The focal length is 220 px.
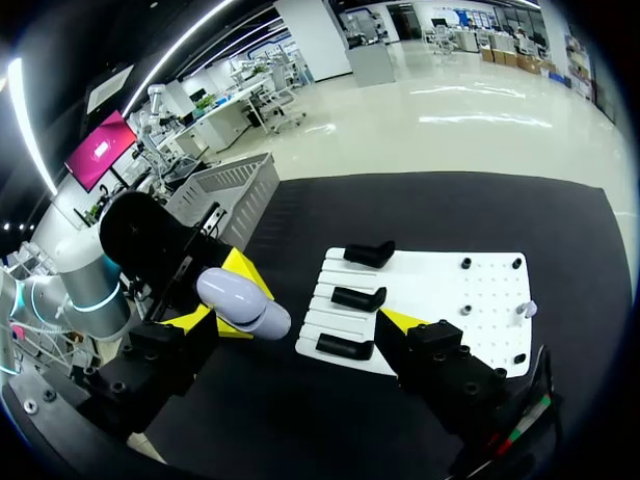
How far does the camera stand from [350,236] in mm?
335

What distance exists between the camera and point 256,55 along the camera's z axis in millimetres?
4257

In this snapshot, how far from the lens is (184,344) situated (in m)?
0.06

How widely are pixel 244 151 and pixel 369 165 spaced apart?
208.9cm

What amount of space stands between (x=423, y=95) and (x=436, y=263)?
3.14 metres

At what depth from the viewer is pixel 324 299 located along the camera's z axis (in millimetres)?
280

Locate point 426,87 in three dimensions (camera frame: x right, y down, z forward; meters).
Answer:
(1.650, -2.249, 2.420)

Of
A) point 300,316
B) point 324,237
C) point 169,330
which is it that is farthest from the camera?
point 324,237

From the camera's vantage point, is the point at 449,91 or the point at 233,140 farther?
the point at 233,140

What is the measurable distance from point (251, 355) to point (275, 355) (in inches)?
1.50

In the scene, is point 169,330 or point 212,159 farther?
point 212,159

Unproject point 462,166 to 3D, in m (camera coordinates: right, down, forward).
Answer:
(1.090, -0.541, 1.340)

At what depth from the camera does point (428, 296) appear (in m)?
0.23

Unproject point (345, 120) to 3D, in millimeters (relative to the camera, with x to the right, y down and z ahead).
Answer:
(338, -1480, 2426)

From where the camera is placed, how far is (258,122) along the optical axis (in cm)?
348.6

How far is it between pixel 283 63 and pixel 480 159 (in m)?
4.59

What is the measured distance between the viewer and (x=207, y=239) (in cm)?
18.3

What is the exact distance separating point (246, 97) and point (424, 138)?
262.4cm

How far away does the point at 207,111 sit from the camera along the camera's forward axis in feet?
10.28

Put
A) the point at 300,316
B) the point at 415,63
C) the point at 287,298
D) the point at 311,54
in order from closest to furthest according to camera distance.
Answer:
the point at 300,316, the point at 287,298, the point at 415,63, the point at 311,54

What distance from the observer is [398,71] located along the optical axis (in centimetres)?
325.9

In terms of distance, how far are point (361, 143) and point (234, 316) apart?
2.14 meters

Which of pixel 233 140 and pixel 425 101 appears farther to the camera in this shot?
pixel 233 140
